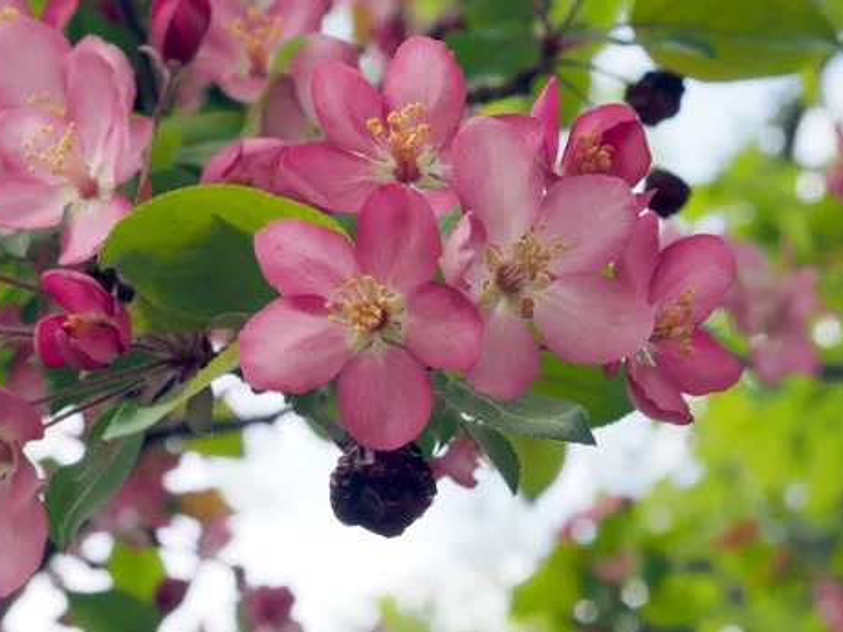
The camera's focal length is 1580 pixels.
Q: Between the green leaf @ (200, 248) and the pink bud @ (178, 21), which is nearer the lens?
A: the green leaf
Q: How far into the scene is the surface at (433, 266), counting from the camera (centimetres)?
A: 24.3 cm
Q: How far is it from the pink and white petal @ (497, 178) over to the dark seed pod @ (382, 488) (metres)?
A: 0.053 m
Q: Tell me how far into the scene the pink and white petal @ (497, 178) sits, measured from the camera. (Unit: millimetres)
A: 247 mm
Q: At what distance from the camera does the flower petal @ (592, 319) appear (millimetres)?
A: 250 mm
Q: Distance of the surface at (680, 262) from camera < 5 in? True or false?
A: false
